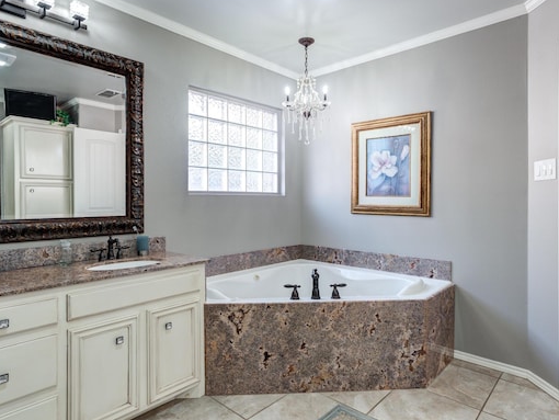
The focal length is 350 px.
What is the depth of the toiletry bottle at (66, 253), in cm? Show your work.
Endpoints: (66, 239), (65, 264)
Actual span ≈ 14.9 cm
Span in the image = √((66 - 65)² + (264 - 239)²) = 25 px
Depth = focal length × actual span / span in the image = 350 × 14.9 / 25 = 208.6 cm
